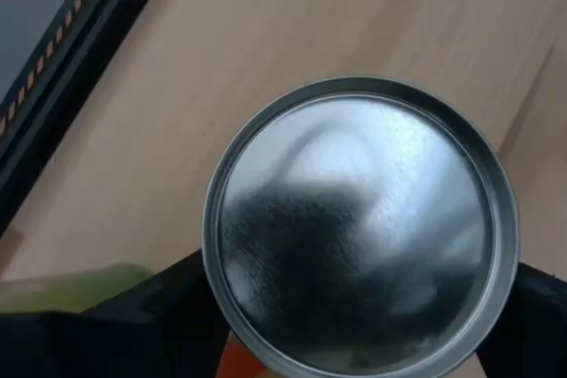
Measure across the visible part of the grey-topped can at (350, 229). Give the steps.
True size ~ 6.9 cm
Opposite edges: (203, 229), (517, 229)
Size in the image = 517 - 203 = 314 px
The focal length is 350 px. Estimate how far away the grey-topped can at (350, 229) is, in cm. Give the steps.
Distance from the camera = focal length * true size / size in the image = 350 * 6.9 / 314 = 7.7 cm
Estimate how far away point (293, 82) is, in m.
0.185
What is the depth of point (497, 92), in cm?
17.4
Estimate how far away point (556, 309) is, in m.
0.064
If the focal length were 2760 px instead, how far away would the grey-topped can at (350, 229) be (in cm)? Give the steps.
Distance from the camera = focal length * true size / size in the image = 2760 * 6.9 / 314 = 60.6 cm
